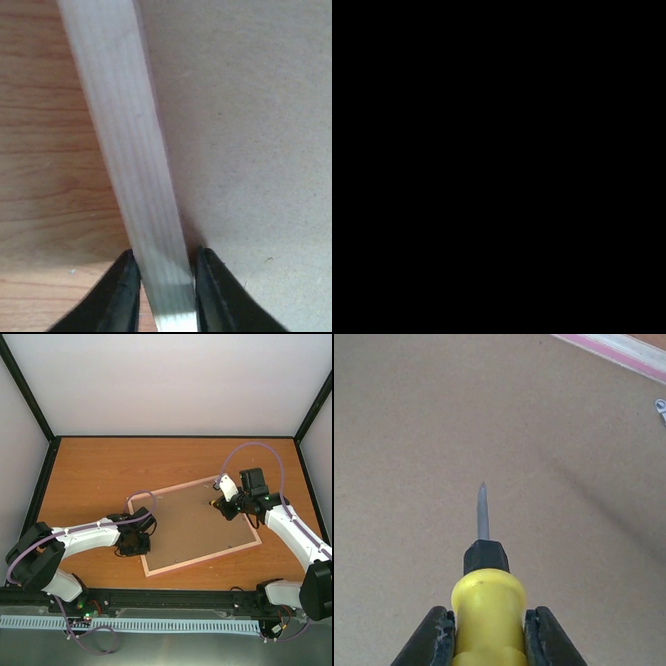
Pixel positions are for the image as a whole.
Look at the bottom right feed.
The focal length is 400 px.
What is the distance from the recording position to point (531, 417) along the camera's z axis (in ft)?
0.84

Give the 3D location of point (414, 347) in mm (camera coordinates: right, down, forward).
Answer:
(-60, -107, 271)

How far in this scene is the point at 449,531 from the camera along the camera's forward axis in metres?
0.24

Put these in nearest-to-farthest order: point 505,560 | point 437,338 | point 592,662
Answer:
point 505,560
point 592,662
point 437,338

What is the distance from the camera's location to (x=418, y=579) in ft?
0.76

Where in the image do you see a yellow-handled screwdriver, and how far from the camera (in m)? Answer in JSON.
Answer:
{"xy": [487, 651], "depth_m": 0.071}

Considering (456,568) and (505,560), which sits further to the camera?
(456,568)

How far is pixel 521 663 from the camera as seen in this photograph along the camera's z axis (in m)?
0.07

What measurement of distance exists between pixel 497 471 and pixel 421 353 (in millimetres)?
101

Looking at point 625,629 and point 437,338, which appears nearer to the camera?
point 625,629

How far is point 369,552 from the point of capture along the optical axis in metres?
0.24

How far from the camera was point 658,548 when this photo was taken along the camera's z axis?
0.778 ft

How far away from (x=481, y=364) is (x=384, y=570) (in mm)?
149

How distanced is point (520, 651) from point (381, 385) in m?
0.23

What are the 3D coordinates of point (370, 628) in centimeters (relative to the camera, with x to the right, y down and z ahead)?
(-7.4, 7.3, 22.6)

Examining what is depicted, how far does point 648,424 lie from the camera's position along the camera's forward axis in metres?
0.26

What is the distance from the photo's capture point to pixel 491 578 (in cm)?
9.9

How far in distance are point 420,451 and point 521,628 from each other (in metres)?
0.18
